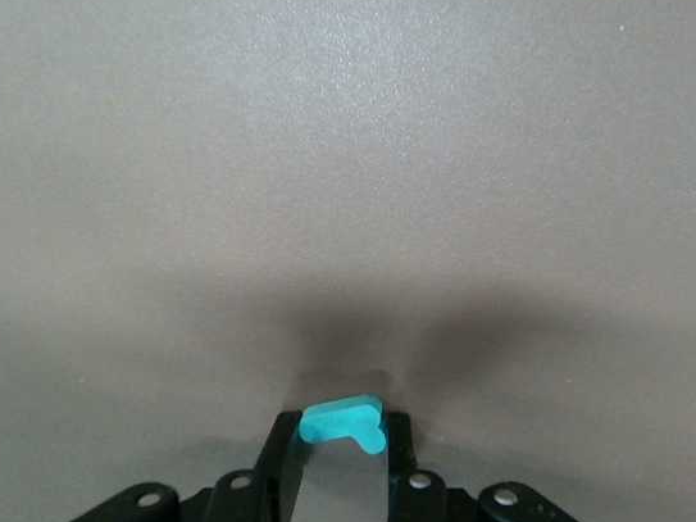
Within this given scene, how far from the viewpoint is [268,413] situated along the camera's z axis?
0.159 metres

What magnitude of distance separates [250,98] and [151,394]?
9.7 cm

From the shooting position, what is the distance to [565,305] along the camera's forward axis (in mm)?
147

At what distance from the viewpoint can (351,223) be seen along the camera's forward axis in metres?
0.148

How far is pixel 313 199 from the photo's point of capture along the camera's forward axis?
148 mm

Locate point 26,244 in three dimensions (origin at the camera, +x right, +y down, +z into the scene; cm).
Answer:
(-9.9, -0.5, 15.7)

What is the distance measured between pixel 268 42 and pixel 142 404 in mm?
118

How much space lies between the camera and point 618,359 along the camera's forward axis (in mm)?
148

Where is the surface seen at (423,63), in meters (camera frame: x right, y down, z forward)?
(0.022, -0.056, 0.140)

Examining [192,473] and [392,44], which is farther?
[192,473]

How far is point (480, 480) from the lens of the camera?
15.7cm

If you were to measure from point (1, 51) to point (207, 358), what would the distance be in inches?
4.27

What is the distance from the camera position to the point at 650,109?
0.449ft

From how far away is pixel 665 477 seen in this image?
15.2 cm

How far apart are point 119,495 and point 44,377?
0.225 feet

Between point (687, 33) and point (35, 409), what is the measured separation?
228 millimetres

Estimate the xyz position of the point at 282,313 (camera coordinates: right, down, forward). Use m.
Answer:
(-0.020, 0.016, 0.154)

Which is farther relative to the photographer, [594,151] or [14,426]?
[14,426]

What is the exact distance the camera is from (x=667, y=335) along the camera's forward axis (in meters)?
0.146

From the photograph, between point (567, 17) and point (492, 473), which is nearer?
point (567, 17)

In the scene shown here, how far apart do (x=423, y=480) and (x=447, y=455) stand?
4.3 cm
